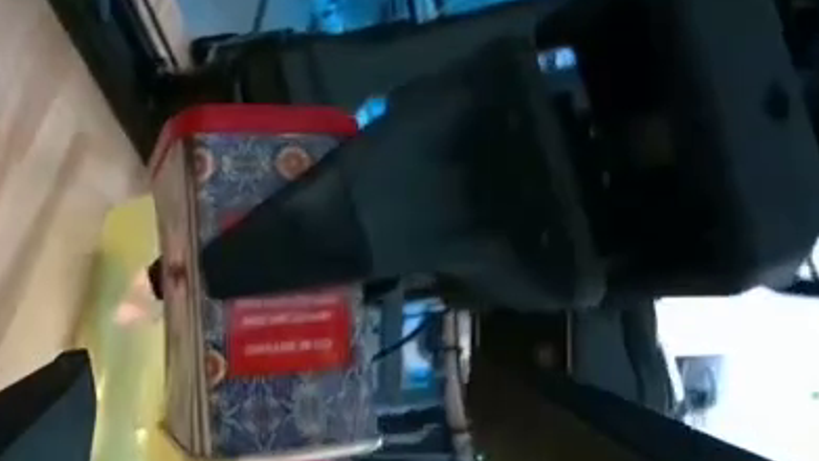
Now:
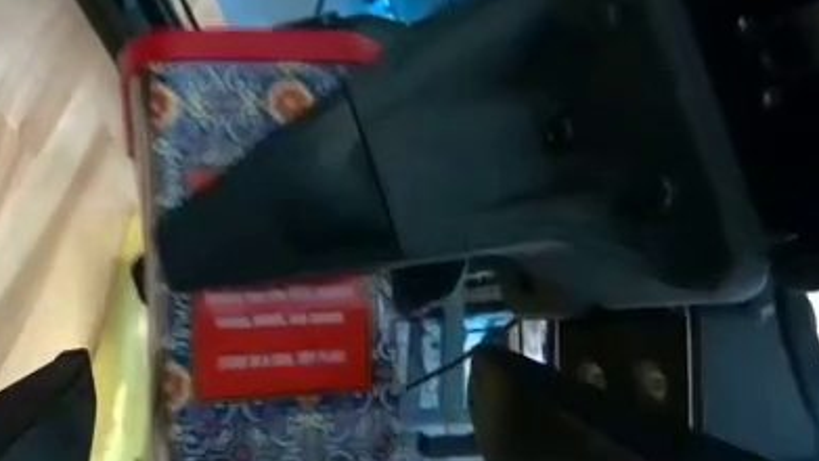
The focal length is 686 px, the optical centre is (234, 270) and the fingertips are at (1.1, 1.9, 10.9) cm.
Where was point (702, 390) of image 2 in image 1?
[577, 361]
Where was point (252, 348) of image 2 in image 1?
[268, 339]
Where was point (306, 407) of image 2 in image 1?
[305, 380]
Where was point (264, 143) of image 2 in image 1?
[278, 194]
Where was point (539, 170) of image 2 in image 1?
[464, 217]
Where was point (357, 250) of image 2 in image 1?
[343, 270]
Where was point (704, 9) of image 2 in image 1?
[570, 120]
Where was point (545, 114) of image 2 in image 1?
[468, 180]
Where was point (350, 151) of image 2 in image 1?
[339, 202]
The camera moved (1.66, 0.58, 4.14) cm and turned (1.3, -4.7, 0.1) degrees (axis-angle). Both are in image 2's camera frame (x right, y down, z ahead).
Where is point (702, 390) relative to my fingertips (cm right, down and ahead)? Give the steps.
Match in image 1: (577, 361)
Lens distortion: too large to triangulate
Depth ~ 14.2 cm
Right of the camera = (x - centre x) * depth / focal length = (702 - 234) * 14.2 / 686 = 9.7 cm
Down from the camera = (y - centre y) * depth / focal length = (390 - 270) * 14.2 / 686 = 2.5 cm
Offset = (right, down, depth) - fingertips = (9.7, 2.5, 14.2) - (1.1, 1.9, 10.9) = (8.6, 0.6, 3.3) cm
Between the fingers? no
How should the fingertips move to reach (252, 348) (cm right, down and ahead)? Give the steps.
Match in image 1: (268, 339)
Lens distortion: small
Corrected for the turn = (268, 339) rotated by (-1.3, 4.7, -0.1) degrees = (325, 355)
Parallax in x = 325 - 252 = 73 px
Pixels from centre = 325 - 234 = 91 px
Depth = (focal length * move right - pixels from centre * move ahead) / parallax = (686 * 1.66 - 91 * 4.14) / 73 = (1138.76 - 376.74) / 73 = 762.02 / 73 = 10.4 cm
Right of the camera = (x - centre x) * depth / focal length = (252 - 234) * 10.4 / 686 = 0.3 cm
Down from the camera = (y - centre y) * depth / focal length = (348 - 270) * 10.4 / 686 = 1.2 cm
Offset = (right, down, depth) - fingertips = (0.3, 1.2, 10.4) - (1.1, 1.9, 10.9) = (-0.8, -0.7, -0.5) cm
Between the fingers? yes
